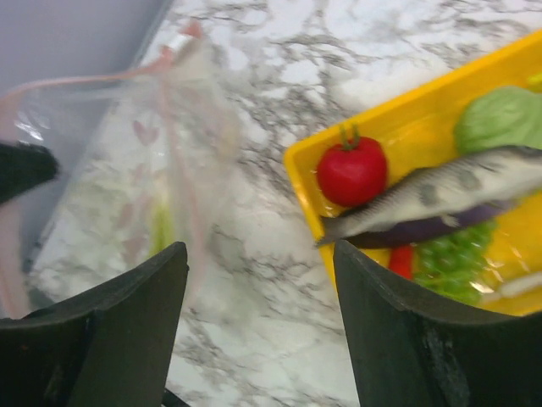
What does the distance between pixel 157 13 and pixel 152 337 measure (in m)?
0.61

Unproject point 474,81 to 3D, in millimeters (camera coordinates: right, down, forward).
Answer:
(215, -131, 350)

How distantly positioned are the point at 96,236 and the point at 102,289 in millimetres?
458

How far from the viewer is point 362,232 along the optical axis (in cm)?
32.9

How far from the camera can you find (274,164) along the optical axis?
0.44 meters

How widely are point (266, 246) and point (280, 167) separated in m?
0.10

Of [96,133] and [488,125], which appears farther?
[96,133]

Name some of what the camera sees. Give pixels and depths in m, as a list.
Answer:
- yellow tray (381, 123): 0.372 m

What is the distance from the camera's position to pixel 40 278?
20.07 inches

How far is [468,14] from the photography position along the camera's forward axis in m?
0.41

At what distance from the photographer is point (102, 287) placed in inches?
3.70

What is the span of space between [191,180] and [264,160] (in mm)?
109

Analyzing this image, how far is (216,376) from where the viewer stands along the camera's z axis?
0.41 meters

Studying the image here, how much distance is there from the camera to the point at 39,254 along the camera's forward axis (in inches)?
20.51

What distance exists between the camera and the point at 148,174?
49.2 cm

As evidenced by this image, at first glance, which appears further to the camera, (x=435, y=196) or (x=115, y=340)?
(x=435, y=196)

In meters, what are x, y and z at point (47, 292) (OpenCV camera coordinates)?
(-0.344, 0.133, 0.501)

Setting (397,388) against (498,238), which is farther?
(498,238)
